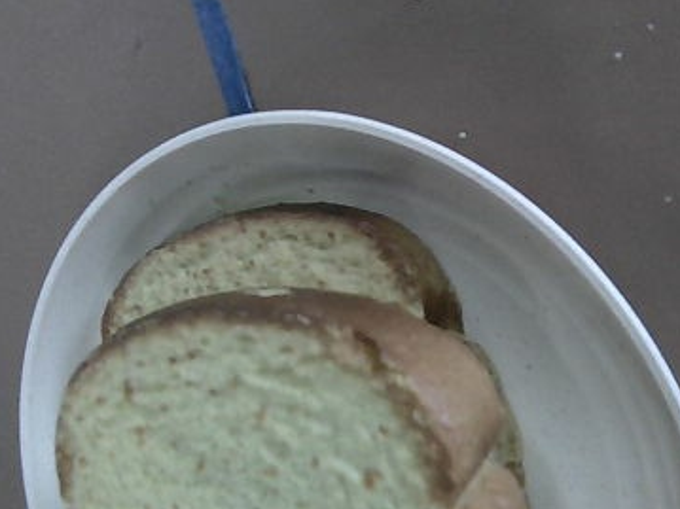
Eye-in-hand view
Query: How much larger is the depth of point x=290, y=25 than that of point x=110, y=485? A rough figure will do.
Result: approx. 2 inches
Query: I want the one farther from the camera, point x=239, y=156 or point x=27, y=86.
Result: point x=27, y=86
